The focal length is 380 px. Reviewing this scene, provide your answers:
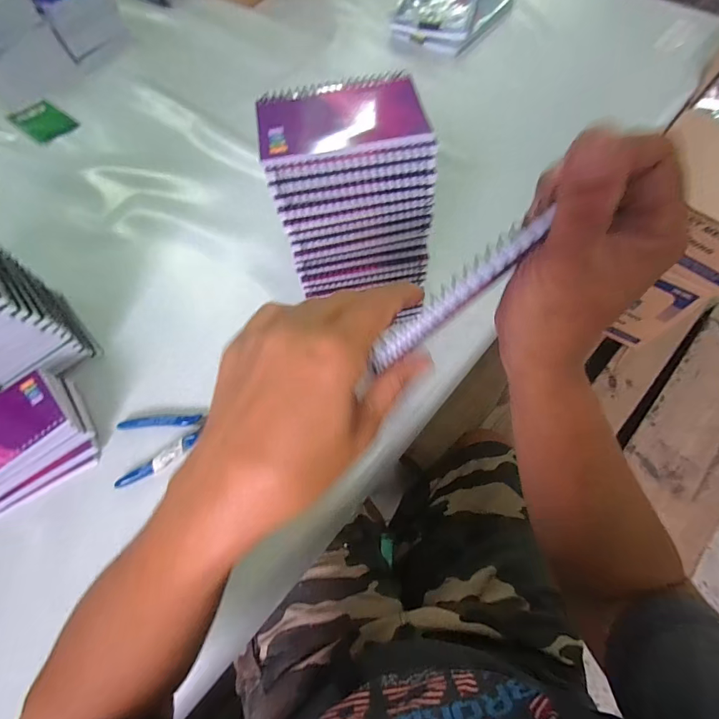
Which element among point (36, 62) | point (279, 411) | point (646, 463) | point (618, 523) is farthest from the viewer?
point (646, 463)

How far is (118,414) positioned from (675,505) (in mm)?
1253

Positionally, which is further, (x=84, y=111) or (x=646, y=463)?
(x=646, y=463)

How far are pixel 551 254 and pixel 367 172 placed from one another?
7.10 inches

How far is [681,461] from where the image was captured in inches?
39.13

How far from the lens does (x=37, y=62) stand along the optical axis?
0.717 metres

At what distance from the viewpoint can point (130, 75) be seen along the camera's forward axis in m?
0.730

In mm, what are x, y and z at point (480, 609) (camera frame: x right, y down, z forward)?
(131, 271, 415)

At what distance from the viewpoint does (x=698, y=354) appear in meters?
1.099

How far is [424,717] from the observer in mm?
258

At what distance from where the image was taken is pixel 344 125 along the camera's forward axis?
0.986 feet

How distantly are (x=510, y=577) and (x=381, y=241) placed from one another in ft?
1.338

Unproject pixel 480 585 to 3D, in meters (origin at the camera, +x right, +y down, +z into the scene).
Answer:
(0.138, 0.259, 0.438)

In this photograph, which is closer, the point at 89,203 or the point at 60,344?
the point at 60,344

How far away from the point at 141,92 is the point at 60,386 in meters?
0.602

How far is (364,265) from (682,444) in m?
1.103

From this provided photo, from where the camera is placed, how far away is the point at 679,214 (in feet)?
0.485

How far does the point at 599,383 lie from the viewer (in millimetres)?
1095

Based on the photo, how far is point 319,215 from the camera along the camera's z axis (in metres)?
0.316

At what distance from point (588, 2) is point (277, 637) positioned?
50.40 inches

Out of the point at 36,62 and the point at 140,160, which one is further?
the point at 36,62

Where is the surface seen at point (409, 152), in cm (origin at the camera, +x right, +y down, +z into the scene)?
(3.7, -15.4, 28.4)

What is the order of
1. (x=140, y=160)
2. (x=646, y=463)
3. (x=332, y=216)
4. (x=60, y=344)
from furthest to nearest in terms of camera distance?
(x=646, y=463), (x=140, y=160), (x=60, y=344), (x=332, y=216)
